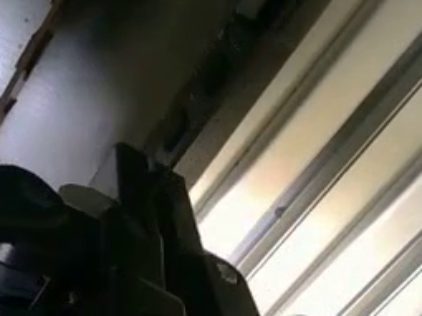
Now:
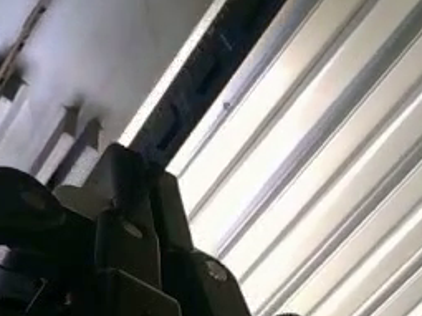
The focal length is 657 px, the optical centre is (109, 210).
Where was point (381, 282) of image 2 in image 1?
out of view
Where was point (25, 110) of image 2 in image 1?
out of view
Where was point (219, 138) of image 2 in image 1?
[272, 265]
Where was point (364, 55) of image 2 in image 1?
out of view
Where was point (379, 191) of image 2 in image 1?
out of view
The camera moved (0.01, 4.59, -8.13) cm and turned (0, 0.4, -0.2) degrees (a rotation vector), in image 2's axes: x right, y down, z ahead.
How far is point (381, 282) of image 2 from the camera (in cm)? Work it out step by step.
Same point in image 1: out of view, so can't triangulate
Depth by eye ≈ 30.4 cm
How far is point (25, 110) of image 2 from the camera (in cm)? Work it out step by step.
Same point in image 1: out of view, so can't triangulate
Depth by eye ≈ 25.5 cm
